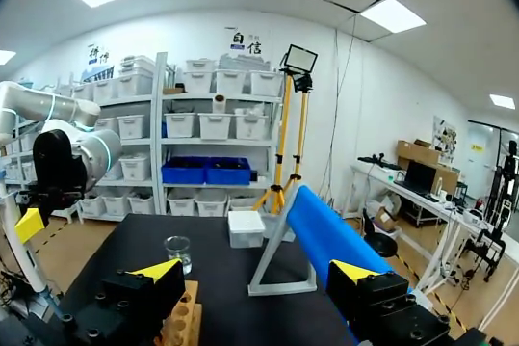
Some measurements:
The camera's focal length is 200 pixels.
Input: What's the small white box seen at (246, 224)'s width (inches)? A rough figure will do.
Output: 4 in
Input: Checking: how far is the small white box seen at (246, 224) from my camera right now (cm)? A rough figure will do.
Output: 62 cm
